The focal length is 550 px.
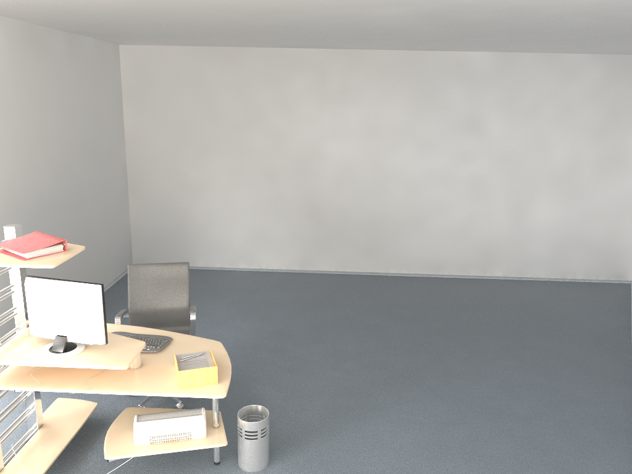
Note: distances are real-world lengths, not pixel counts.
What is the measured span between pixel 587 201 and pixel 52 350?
6699 mm

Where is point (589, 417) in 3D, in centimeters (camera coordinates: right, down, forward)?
(214, 142, 429)

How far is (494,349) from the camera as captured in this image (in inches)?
214

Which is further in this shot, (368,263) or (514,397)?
(368,263)

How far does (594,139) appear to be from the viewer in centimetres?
711

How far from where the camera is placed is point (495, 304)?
664cm

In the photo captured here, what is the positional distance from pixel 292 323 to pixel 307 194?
2.14 meters

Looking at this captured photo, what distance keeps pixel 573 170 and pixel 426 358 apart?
3686 mm

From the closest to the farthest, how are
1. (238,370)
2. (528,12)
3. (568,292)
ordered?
(528,12)
(238,370)
(568,292)

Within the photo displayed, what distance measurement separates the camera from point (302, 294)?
6.83 metres

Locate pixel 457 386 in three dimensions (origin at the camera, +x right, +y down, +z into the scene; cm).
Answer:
(122, 129, 471)

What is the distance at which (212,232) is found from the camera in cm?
762

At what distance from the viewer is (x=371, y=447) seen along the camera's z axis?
3861 millimetres

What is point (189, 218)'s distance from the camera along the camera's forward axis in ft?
24.9

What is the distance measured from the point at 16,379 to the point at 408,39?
183 inches

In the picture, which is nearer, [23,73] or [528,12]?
[528,12]

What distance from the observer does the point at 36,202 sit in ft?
17.1

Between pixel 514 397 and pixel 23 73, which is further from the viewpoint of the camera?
pixel 23 73

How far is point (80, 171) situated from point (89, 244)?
2.82 ft

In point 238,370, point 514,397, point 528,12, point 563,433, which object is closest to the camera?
point 528,12

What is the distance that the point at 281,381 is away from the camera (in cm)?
474

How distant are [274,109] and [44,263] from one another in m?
4.67

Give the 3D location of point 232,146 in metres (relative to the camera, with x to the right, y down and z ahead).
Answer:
(-1.11, -1.21, 7.32)
